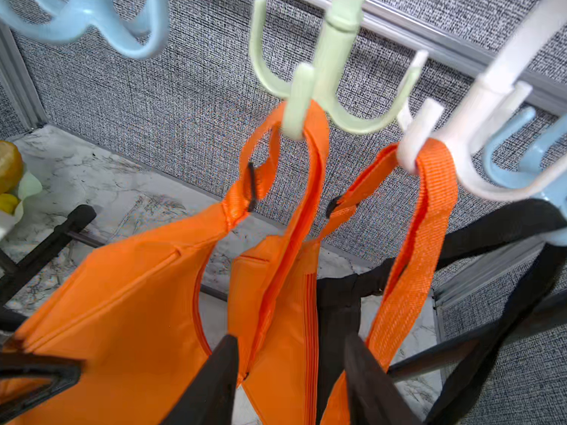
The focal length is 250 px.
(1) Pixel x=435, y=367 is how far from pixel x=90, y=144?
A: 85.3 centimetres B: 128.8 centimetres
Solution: A: 85.3 centimetres
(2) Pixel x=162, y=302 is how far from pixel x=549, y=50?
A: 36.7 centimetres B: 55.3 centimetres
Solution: B: 55.3 centimetres
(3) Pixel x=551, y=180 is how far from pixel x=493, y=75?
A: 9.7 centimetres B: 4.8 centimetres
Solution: B: 4.8 centimetres
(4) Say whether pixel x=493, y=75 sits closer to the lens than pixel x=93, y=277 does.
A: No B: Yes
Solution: B: Yes
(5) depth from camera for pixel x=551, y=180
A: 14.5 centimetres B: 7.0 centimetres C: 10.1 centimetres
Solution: C: 10.1 centimetres
